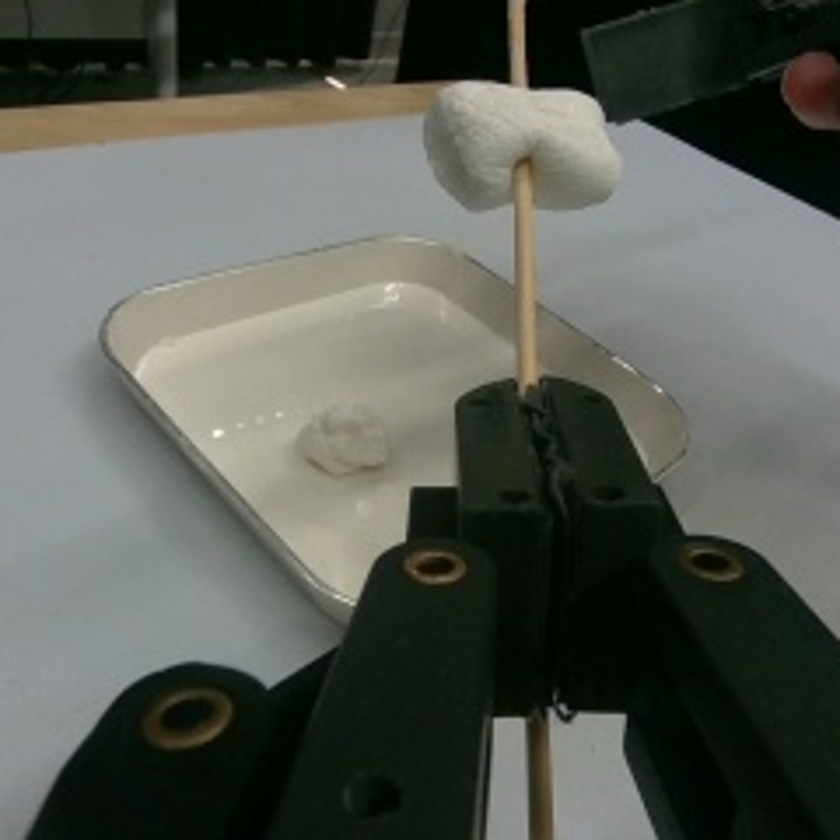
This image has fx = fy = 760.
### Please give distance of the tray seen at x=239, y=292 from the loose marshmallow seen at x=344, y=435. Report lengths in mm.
80 millimeters.

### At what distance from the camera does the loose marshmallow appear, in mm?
224 millimeters.

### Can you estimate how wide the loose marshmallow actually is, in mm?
26 millimeters.

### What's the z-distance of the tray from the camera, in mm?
269 millimeters.

